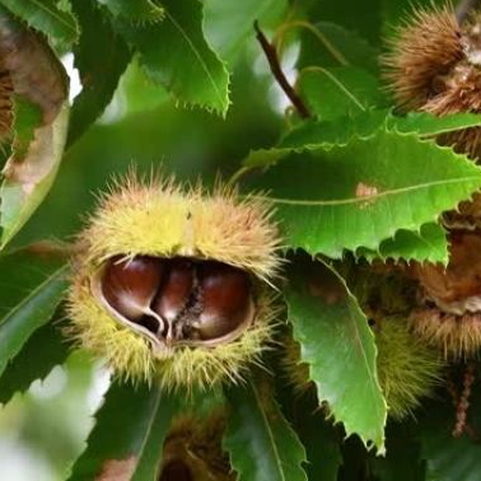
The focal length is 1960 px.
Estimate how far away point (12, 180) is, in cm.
59.7
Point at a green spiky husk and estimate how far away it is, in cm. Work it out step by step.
Pixel: (169, 238)
Edge pixels: (144, 381), (200, 187)
Span in the image = sqrt((200 - 144)^2 + (381 - 187)^2) = 202 px
Actual span: about 6.1 cm
Distance = focal length * actual span / span in the image = 1960 * 6.1 / 202 = 59.2 cm
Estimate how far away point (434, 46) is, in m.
0.633
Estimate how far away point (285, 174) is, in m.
0.621
